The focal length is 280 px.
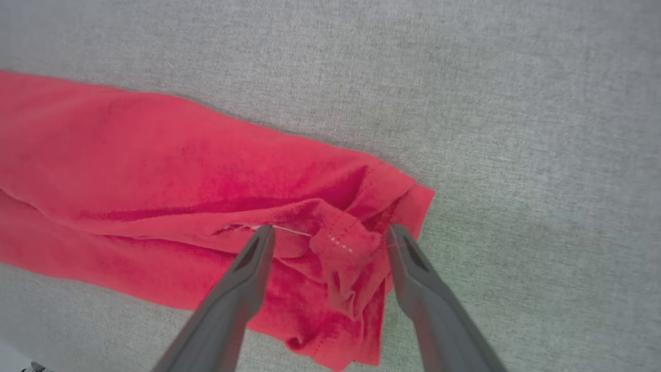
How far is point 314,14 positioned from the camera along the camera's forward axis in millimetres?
157

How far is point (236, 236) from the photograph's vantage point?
0.441 ft

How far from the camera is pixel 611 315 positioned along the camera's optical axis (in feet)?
0.408

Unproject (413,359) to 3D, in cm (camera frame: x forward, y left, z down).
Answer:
(14.1, -4.2, 8.8)

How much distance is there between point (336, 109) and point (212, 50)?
3.44 inches

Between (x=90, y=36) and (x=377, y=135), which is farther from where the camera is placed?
(x=90, y=36)

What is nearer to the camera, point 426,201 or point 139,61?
point 426,201

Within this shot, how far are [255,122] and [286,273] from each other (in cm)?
8.5

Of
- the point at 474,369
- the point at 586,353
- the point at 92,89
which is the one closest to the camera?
the point at 474,369

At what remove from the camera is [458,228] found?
0.137 meters

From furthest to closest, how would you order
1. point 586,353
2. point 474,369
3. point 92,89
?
point 92,89
point 586,353
point 474,369

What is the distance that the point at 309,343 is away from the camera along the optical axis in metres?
0.133

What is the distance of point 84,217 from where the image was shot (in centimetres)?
15.6

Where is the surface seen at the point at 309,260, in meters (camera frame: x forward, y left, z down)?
(0.132, 0.010, 0.036)

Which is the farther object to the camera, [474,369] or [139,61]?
[139,61]

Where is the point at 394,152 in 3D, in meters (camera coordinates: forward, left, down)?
(0.144, -0.033, -0.017)

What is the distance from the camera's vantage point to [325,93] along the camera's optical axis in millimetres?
152

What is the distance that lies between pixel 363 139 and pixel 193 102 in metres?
0.098

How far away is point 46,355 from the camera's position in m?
0.193

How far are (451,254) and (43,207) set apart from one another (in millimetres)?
236

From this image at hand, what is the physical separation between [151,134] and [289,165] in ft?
0.269

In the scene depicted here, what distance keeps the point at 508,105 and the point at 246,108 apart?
138 millimetres

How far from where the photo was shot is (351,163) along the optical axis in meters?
0.127
